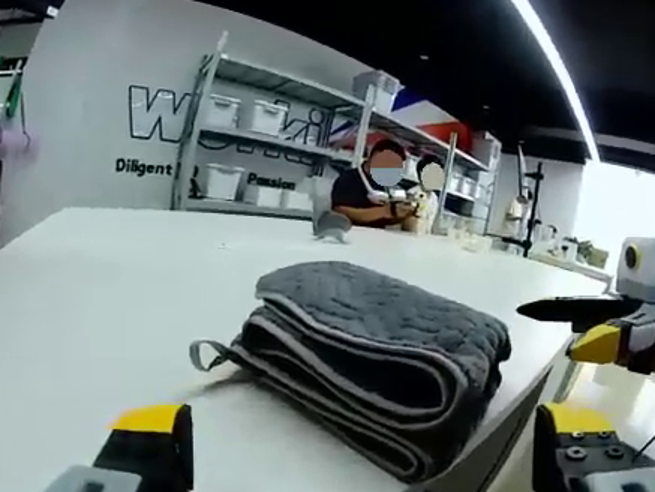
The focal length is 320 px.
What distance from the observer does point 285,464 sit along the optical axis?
0.142 meters

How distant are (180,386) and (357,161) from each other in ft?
8.988

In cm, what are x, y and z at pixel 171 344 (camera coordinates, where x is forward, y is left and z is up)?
(24.4, 13.9, -8.2)

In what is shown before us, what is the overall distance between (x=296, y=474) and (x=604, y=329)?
0.772 ft

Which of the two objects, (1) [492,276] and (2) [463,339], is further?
(1) [492,276]

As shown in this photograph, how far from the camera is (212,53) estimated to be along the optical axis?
234.6 cm

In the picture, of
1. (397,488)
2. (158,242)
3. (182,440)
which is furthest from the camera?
(158,242)

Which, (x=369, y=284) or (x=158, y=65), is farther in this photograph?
(x=158, y=65)

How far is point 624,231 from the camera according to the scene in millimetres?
3383

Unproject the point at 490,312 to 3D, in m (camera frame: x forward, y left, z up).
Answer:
(0.475, -0.274, -0.112)

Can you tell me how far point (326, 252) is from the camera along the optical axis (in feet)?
2.524

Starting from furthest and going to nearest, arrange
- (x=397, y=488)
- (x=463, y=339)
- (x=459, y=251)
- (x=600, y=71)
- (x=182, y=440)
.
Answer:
(x=600, y=71) → (x=459, y=251) → (x=463, y=339) → (x=397, y=488) → (x=182, y=440)

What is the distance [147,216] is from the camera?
89.3 centimetres

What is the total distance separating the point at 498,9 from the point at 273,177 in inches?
103.94

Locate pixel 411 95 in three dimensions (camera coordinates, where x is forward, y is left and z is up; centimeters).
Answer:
(398.7, -111.2, 214.2)

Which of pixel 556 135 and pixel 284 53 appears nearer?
pixel 284 53

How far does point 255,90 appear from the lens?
8.698ft

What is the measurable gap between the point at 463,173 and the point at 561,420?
518.8 centimetres

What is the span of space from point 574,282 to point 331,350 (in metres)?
1.344

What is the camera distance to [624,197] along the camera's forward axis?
3389 mm

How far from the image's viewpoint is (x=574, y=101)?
7.787ft

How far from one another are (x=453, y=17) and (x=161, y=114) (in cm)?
267.0

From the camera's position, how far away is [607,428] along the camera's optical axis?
59mm
